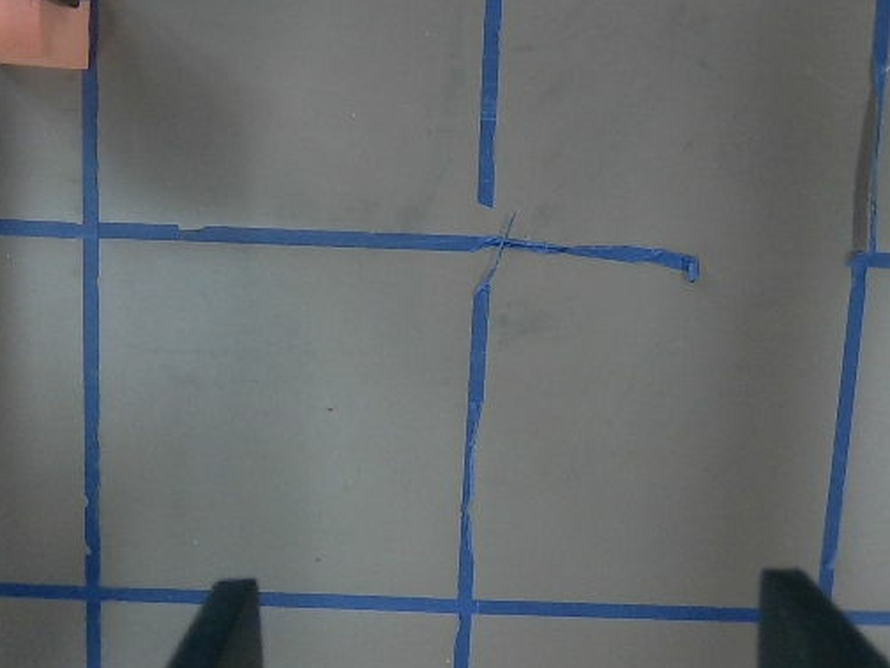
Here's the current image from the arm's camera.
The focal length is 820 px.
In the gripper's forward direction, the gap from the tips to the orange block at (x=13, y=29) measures 0.293 m.
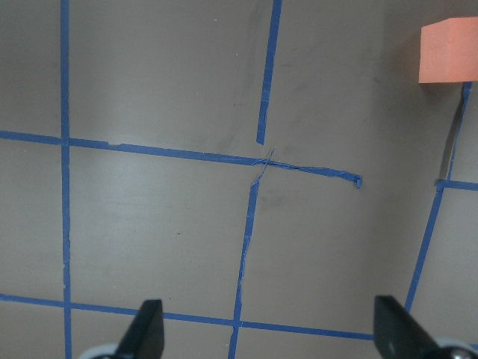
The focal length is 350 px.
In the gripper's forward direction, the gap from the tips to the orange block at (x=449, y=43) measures 0.215 m.
